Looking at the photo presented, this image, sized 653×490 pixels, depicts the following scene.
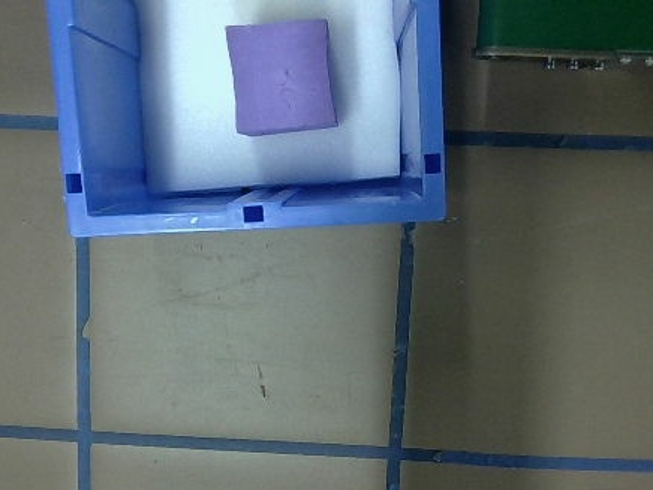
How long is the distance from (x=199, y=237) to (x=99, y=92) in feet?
0.476

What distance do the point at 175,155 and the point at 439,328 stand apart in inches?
8.94

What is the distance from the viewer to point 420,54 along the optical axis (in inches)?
14.28

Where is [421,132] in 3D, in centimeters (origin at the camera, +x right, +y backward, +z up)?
(5.0, -36.8, 5.9)

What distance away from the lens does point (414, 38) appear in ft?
1.217

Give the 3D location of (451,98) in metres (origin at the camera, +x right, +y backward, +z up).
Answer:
(0.088, -0.491, 0.103)

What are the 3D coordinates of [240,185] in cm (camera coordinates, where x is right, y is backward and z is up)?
(-5.8, -46.8, 4.0)

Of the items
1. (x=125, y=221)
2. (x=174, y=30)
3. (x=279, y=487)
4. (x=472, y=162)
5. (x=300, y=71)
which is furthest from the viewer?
(x=279, y=487)

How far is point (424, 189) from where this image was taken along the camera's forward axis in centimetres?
36.6

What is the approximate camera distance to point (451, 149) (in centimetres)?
49.6

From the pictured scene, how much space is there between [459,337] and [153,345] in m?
0.231

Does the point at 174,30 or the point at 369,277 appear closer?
the point at 174,30

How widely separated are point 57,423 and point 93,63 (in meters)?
0.295

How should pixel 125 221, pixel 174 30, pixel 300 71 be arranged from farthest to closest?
pixel 174 30, pixel 300 71, pixel 125 221

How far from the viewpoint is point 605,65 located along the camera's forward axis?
462 millimetres

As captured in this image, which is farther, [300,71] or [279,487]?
[279,487]

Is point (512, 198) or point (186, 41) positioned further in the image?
point (512, 198)

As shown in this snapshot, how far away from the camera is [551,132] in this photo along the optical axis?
0.491 metres

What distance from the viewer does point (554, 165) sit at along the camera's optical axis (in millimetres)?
494

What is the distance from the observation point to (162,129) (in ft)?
1.526

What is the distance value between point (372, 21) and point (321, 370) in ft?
0.826

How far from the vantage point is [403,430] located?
526 mm

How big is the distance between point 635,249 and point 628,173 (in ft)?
0.180
